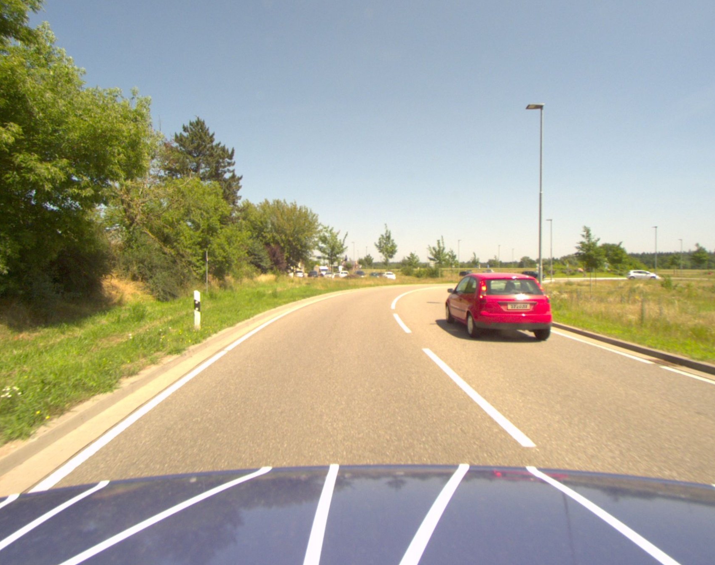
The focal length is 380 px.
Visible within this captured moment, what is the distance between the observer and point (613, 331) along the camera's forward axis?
35.8 feet

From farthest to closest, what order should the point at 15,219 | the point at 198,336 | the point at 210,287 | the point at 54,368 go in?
1. the point at 210,287
2. the point at 15,219
3. the point at 198,336
4. the point at 54,368

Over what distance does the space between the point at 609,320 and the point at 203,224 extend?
21188mm

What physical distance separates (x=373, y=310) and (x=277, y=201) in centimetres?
5202

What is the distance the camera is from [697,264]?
55.2 metres

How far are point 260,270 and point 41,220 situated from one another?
101ft

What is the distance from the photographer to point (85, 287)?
41.8ft

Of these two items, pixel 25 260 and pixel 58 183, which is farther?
pixel 25 260

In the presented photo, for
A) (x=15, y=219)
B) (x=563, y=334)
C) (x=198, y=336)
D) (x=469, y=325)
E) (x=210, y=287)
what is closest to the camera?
(x=563, y=334)

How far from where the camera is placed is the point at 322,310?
15.7m

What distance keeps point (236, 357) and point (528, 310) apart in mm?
5443

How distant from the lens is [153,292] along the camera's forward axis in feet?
54.7

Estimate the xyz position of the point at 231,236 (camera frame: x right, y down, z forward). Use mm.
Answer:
(-8347, -2974, 24539)

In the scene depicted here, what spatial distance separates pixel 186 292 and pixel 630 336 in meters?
18.6

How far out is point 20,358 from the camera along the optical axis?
7.62 m

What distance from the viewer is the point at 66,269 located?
1189cm

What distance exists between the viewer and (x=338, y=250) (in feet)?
115

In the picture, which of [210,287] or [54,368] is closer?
[54,368]

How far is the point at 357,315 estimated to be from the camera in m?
14.2

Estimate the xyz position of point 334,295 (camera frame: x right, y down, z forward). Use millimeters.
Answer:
(-1577, 788, 24073)

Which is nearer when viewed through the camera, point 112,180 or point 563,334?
point 563,334

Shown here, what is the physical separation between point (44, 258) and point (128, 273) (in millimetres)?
6631

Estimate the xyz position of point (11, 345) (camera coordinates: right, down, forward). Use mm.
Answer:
(-7714, 1389, 8070)
